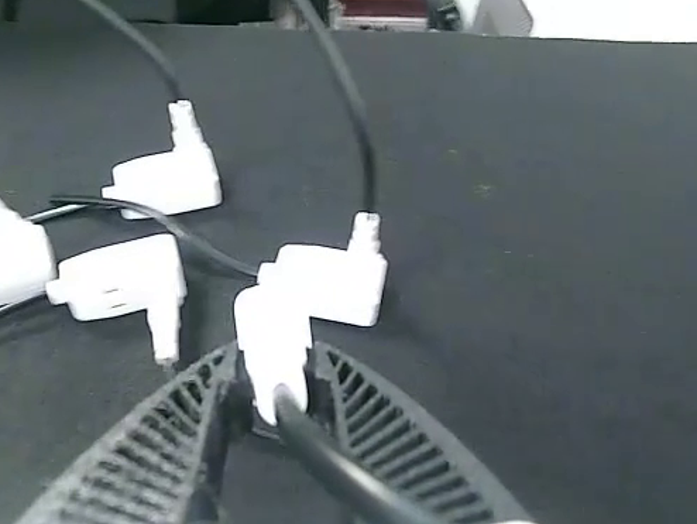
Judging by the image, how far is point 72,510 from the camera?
0.268 ft

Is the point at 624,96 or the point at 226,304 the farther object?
the point at 624,96

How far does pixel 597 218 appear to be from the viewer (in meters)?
0.332

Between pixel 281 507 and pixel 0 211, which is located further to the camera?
pixel 0 211

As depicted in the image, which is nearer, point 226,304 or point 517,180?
point 226,304

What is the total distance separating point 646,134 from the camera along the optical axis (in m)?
0.369

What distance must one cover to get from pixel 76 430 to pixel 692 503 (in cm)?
23.9

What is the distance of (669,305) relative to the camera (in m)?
0.304

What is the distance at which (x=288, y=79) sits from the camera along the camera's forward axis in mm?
379

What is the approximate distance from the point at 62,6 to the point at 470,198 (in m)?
0.293

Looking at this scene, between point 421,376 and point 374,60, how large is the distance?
0.210 metres

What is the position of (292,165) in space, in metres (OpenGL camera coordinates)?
(-0.030, 0.051, -0.339)

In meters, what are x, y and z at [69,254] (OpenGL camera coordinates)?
(-0.132, 0.003, -0.298)

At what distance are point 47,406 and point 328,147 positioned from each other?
7.41 inches

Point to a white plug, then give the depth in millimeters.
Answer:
[274,342], 122 millimeters

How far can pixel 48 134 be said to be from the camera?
341mm

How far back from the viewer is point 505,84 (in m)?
0.388

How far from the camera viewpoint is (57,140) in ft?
1.112
